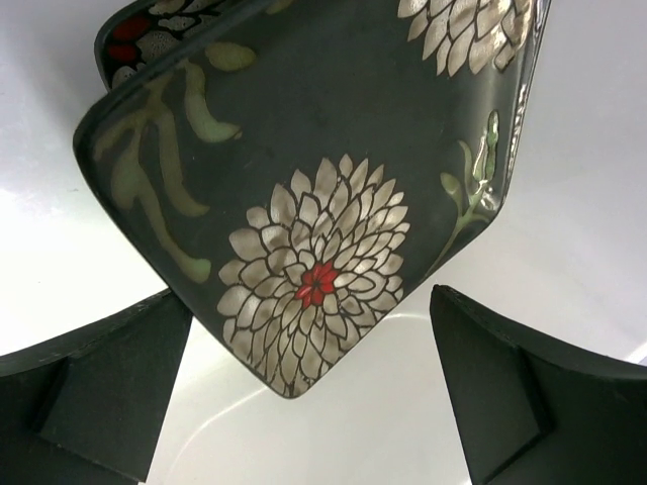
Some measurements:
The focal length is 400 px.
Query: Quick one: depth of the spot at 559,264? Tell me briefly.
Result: The depth is 247 millimetres.
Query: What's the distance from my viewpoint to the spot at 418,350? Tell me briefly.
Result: Around 254 millimetres.
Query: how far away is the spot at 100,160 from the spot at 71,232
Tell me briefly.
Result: Best guess: 90 millimetres.
